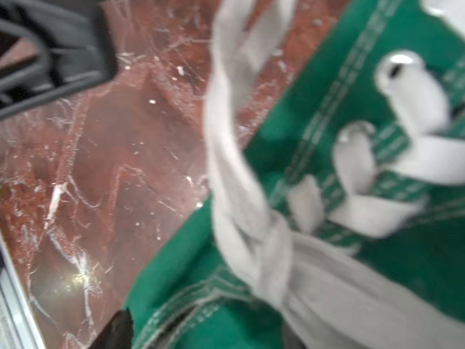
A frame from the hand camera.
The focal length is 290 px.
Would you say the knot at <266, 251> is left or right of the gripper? The lateral correction needed for the knot at <266, 251> is to the right.
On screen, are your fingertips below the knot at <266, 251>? Yes.
